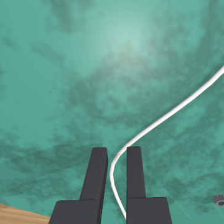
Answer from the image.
Measured from the camera, the nut @ [218, 199] is 16 centimeters away.
The spot at pixel [167, 92] sits 12 centimeters from the camera.
Seen from the camera, the spot at pixel [154, 78] lies at a depth of 11 centimeters.
The camera's distance to the spot at pixel [51, 178] comes out to 17 centimeters.
The camera is separated from the spot at pixel [148, 131] by 13 centimeters.
